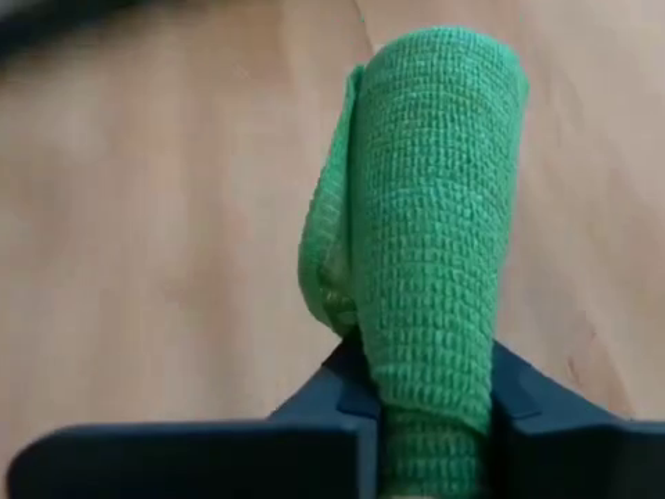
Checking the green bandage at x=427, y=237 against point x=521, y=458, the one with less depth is point x=521, y=458.
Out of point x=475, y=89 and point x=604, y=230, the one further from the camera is point x=604, y=230.
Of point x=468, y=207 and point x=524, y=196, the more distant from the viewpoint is point x=524, y=196.
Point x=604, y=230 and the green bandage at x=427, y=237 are 0.117 m apart.
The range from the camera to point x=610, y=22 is 0.196 m.
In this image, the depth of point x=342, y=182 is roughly 0.092 m.
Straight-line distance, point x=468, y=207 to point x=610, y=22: 0.187 m.
